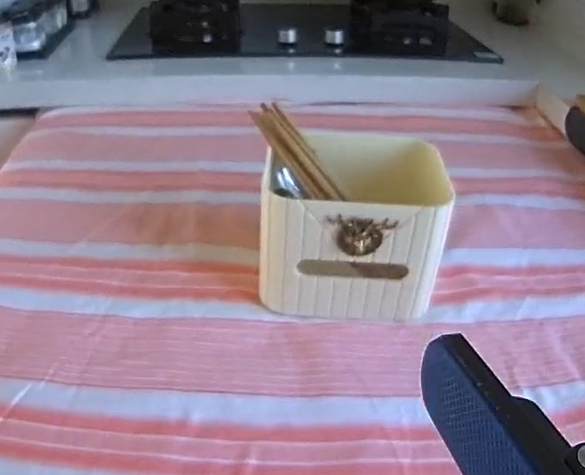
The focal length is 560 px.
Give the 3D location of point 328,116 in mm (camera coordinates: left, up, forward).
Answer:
(-59, 188, 867)

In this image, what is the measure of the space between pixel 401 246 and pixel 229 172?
0.32 metres

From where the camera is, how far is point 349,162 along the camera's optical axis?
548mm

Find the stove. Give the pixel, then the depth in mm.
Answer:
(299,32), 1077 mm

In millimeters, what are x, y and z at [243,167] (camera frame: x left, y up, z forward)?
(63, 91, 722)

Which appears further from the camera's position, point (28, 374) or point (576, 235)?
point (576, 235)

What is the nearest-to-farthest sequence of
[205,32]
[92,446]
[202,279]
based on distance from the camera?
[92,446] → [202,279] → [205,32]

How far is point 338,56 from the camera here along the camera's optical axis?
96.2 cm

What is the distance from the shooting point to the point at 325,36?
3.247 feet

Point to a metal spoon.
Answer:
(286,181)

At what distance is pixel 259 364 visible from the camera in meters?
0.46

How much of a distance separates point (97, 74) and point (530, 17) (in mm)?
1078

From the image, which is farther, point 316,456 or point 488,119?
point 488,119

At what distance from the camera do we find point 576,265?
58.0cm

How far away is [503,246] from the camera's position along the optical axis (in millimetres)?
602

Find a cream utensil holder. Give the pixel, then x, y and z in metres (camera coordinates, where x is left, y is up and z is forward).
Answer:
[358, 249], at (-0.055, -0.010, 0.460)

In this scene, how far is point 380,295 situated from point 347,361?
6.6 centimetres

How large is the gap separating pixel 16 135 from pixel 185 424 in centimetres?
72.1

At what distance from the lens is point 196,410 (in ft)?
1.36

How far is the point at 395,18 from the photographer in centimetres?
106.3
